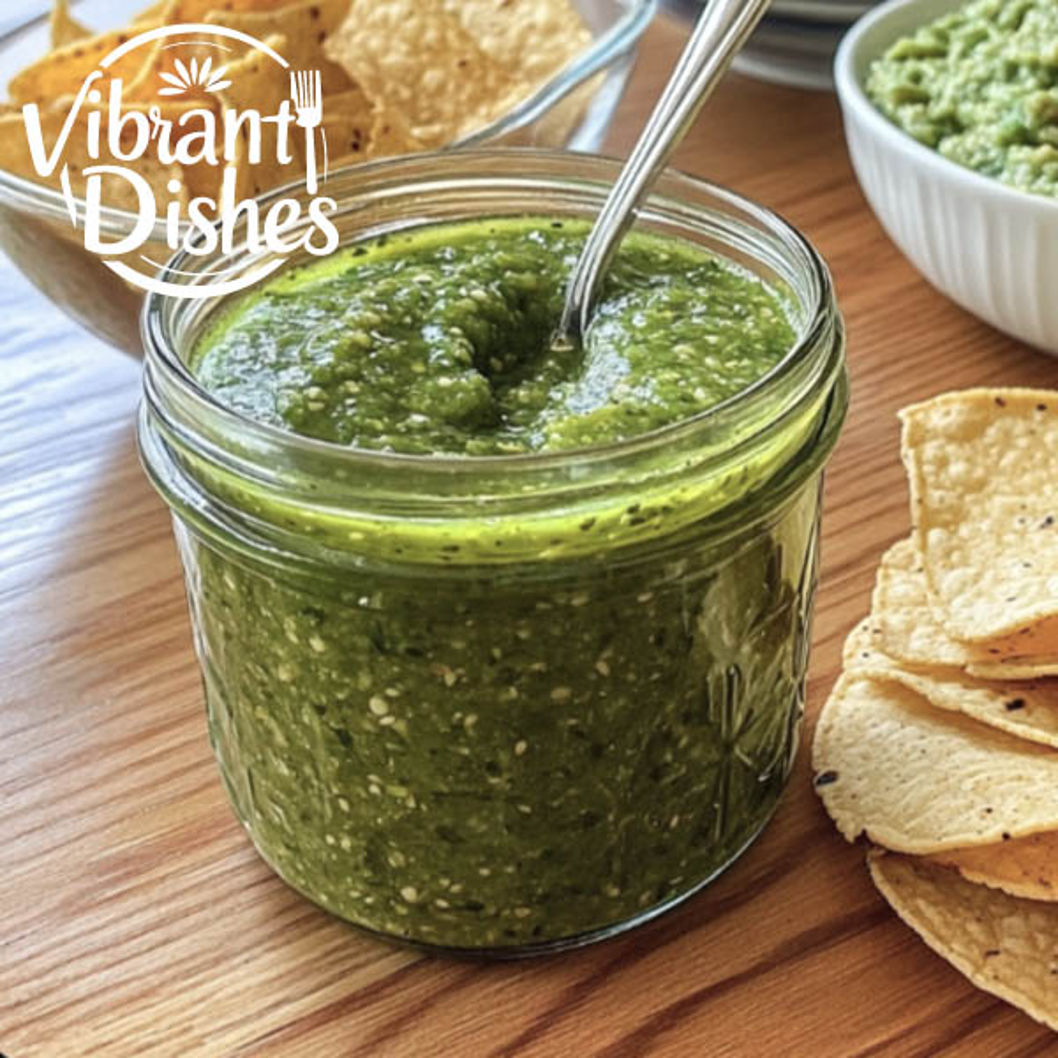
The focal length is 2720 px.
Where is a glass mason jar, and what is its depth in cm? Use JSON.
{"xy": [506, 609], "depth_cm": 30.8}
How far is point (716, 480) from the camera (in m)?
0.313
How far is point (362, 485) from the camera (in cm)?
30.5
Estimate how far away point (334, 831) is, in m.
0.331
